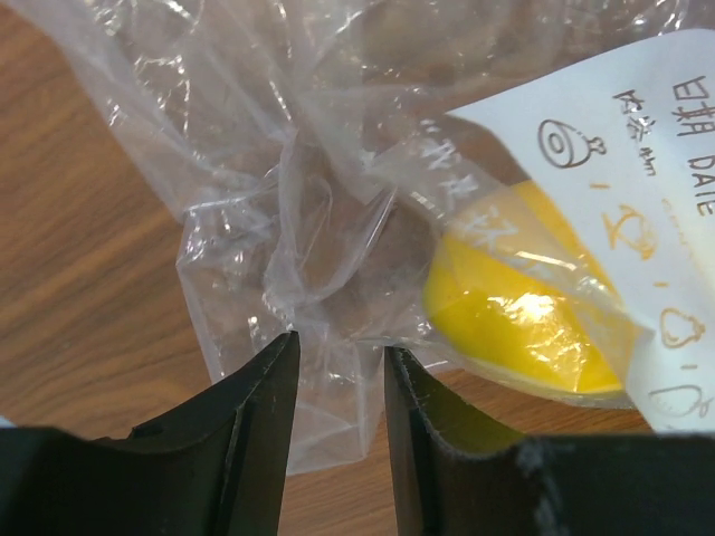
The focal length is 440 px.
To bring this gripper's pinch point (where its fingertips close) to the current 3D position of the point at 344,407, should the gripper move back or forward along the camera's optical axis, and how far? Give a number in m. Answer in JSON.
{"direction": "forward", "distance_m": 0.056}

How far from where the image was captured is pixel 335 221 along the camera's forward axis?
0.15 metres

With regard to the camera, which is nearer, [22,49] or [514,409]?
[22,49]

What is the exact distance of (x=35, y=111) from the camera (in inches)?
5.52

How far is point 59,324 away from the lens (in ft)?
0.60

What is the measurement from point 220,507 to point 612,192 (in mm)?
85

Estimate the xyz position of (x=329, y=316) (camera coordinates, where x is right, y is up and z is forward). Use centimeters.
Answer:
(-1.4, -1.8, 17.4)

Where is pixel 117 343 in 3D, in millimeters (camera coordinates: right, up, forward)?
(-108, -31, 189)

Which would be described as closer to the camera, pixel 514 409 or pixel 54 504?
pixel 54 504

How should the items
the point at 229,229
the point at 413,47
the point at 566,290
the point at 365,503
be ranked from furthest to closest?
1. the point at 365,503
2. the point at 229,229
3. the point at 413,47
4. the point at 566,290

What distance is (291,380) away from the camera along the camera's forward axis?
12.6 centimetres

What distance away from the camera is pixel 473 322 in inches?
4.35

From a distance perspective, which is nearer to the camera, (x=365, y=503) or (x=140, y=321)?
(x=140, y=321)

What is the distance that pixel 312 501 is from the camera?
0.25 m

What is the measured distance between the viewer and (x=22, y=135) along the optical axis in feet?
0.47

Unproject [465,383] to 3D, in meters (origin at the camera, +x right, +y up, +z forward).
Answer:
(0.046, -0.051, 0.198)

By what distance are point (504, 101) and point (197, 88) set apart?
101 millimetres

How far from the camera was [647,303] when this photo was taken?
8.2cm

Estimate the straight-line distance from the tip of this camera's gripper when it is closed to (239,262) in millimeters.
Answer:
51

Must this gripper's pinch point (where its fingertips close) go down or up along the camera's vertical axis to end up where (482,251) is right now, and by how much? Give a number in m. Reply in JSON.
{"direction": "up", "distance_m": 0.029}

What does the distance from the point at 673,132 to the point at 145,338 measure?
7.64 inches

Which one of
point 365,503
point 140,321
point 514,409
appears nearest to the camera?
point 140,321

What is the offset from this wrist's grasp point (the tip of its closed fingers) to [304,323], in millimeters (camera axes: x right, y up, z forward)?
(-16, 3, 30)

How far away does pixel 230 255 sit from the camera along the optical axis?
0.538 ft

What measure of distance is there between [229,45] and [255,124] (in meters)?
0.02

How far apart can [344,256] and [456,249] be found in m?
0.06

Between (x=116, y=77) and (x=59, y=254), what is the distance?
75mm
